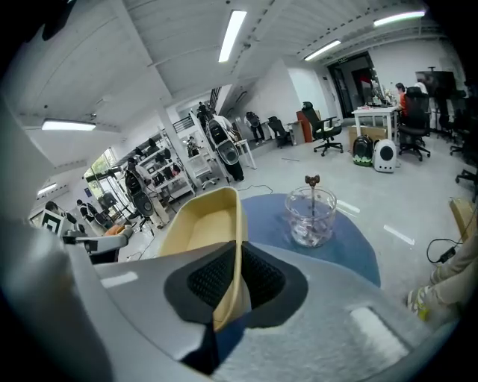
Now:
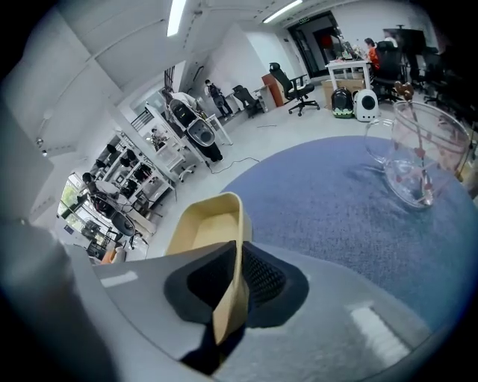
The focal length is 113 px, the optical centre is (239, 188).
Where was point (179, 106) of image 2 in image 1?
[216, 126]
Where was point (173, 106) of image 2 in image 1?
[211, 125]
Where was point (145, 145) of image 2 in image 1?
[180, 148]
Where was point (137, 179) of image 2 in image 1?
[165, 174]
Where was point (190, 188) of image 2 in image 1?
hidden
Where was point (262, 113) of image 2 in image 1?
[290, 146]
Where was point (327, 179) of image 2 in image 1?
[267, 216]
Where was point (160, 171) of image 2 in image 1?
[188, 174]
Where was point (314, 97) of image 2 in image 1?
[340, 139]
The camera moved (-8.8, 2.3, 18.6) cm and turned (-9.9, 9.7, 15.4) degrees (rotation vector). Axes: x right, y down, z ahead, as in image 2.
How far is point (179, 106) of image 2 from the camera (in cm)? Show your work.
Same point in image 1: (216, 126)
Lens distortion: too large to triangulate
Depth by eye: about 132.1 cm
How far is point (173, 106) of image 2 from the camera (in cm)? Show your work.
Same point in image 1: (211, 125)
Lens distortion: too large to triangulate
Depth by eye: about 127.9 cm
